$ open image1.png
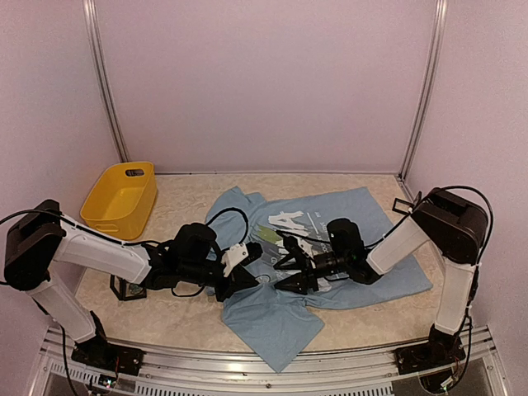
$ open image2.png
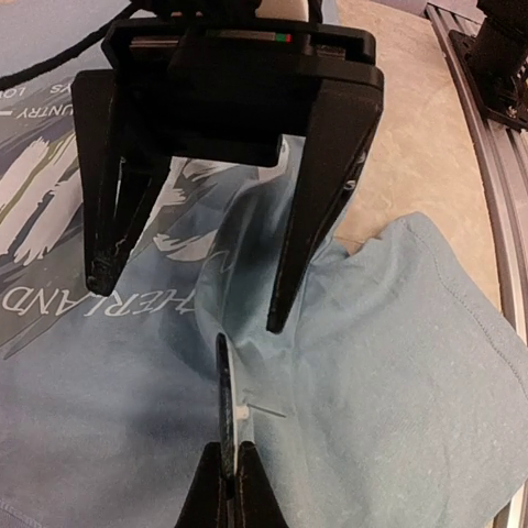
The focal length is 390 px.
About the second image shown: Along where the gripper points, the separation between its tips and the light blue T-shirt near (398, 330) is 8.8 cm.
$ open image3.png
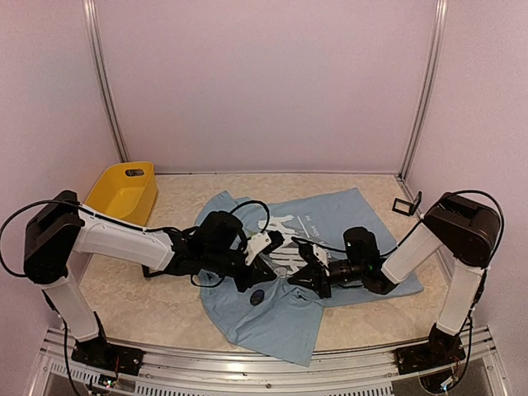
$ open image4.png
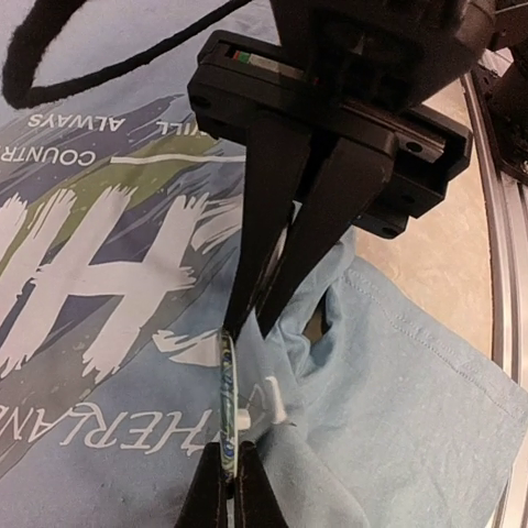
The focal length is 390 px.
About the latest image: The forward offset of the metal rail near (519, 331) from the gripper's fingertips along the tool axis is 10.8 cm.
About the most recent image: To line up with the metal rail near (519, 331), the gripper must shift right.
